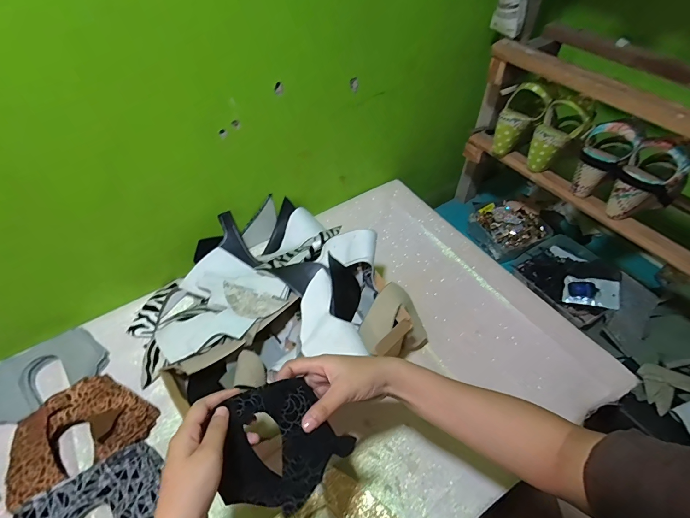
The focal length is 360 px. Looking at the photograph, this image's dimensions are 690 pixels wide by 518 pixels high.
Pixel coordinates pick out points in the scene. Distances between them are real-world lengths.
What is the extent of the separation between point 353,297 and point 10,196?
1.653ft

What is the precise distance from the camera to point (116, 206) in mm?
564

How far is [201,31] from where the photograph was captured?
0.483 meters

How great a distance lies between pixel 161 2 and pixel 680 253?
0.854 m

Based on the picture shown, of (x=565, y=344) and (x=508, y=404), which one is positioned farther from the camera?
(x=565, y=344)

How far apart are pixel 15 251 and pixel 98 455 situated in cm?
31.2

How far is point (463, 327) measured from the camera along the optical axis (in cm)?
64.7

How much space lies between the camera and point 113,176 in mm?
543

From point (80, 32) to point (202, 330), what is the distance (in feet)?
1.346

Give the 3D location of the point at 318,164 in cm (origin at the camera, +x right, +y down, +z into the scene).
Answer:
(-5.8, -20.3, 77.9)

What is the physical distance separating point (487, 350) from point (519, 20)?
62.3 centimetres

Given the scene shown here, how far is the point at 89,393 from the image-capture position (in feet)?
1.775

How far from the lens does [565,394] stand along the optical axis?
0.574 m

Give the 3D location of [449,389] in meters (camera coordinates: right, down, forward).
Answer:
(0.113, 0.140, 0.388)

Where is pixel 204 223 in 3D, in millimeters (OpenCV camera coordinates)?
(-261, -66, 672)

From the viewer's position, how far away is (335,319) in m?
0.545

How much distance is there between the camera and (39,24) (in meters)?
0.401

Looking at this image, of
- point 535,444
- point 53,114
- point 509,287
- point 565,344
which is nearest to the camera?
point 535,444

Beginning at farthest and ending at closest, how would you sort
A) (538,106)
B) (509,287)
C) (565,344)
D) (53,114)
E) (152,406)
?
(538,106) > (509,287) > (565,344) > (152,406) > (53,114)

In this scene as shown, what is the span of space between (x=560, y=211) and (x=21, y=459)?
4.024ft

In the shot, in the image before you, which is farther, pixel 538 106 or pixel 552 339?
pixel 538 106

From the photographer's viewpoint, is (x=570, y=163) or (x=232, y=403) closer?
(x=232, y=403)

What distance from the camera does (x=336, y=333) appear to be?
533mm
